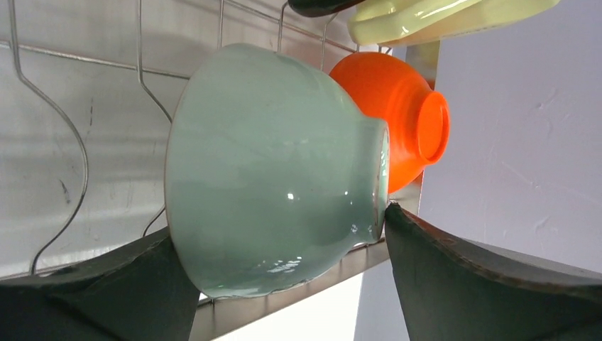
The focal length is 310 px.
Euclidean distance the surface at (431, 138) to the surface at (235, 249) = 16.2 centimeters.
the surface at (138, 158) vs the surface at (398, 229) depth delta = 4.9 centimeters.
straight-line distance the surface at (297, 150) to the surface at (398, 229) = 5.7 centimeters.
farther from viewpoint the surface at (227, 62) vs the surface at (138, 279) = The surface at (227, 62).
